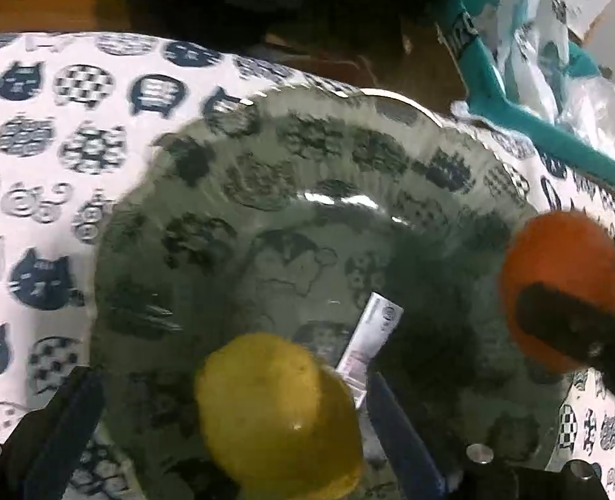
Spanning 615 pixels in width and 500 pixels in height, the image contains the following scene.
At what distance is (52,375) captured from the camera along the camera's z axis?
0.163 meters

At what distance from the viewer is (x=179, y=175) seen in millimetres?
216

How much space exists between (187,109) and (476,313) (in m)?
0.217

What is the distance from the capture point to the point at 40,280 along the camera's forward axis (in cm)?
17.8

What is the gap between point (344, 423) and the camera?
143 millimetres

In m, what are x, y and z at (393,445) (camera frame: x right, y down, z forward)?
(0.025, 0.051, 0.095)

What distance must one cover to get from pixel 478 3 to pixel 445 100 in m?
0.198

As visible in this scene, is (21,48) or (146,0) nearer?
(21,48)

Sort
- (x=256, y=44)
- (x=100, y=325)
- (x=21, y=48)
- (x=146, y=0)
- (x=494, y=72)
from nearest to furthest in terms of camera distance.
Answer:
(x=100, y=325)
(x=21, y=48)
(x=494, y=72)
(x=146, y=0)
(x=256, y=44)

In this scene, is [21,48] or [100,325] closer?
[100,325]

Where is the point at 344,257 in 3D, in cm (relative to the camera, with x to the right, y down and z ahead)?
(2.2, 0.4, 23.0)

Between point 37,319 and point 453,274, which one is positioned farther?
point 453,274

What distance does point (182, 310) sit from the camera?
197mm

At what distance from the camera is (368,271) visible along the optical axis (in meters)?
0.229

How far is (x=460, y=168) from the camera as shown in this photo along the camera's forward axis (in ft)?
0.886

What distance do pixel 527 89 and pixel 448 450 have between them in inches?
20.03

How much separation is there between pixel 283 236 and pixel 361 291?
5.4 cm

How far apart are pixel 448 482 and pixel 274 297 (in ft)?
0.501

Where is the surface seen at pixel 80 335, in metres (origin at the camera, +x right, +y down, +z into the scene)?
(-0.115, 0.044, 0.176)

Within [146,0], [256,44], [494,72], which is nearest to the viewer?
[494,72]

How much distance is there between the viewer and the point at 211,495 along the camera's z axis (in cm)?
15.7

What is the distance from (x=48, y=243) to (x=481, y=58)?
0.465 meters

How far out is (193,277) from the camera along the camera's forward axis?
20.5 centimetres
